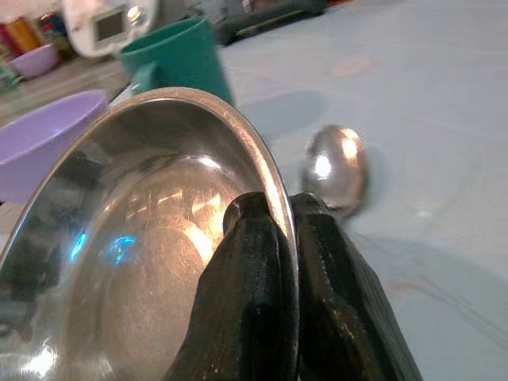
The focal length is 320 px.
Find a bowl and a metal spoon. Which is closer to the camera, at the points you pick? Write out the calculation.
Bowl: pixel (36, 63), depth: about 94.8 cm
Metal spoon: pixel (334, 175), depth: about 17.7 cm
Depths: 17.7 < 94.8
Answer: metal spoon
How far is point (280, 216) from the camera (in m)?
0.076
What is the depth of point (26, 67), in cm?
94.9
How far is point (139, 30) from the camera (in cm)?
73.7
